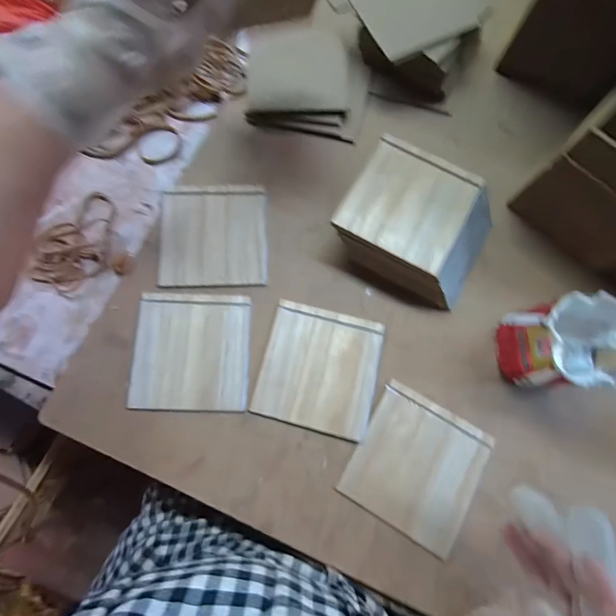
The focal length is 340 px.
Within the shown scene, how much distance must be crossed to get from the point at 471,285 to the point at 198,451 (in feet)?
1.006

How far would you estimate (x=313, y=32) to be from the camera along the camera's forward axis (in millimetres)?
369

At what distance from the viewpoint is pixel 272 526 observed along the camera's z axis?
0.940ft

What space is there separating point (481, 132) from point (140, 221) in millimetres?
389

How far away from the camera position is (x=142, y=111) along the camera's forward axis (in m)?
0.373

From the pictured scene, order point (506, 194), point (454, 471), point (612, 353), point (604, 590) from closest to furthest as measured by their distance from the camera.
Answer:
point (604, 590), point (612, 353), point (454, 471), point (506, 194)

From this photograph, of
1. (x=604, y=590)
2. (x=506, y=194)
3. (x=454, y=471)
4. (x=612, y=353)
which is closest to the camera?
(x=604, y=590)

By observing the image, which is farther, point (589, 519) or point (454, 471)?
point (454, 471)

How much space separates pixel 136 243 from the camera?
34.8 centimetres

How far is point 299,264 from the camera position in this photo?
13.54 inches

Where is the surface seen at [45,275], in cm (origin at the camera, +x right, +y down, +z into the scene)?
(-26.1, -3.2, 33.6)

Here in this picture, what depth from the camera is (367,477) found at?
29.3 cm

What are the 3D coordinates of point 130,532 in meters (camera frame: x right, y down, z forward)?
(-0.198, 0.251, 0.377)

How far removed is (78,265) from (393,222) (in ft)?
1.026

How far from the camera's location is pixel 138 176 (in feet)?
1.206

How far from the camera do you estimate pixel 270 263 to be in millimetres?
341

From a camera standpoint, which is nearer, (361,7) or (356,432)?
(356,432)

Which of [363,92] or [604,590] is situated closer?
[604,590]

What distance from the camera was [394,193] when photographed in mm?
310

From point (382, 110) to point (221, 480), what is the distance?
0.421 m

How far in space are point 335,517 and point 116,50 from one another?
37.4 cm

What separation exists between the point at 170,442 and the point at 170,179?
0.871 feet

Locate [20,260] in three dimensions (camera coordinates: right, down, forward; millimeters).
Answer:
(-193, -32, 226)
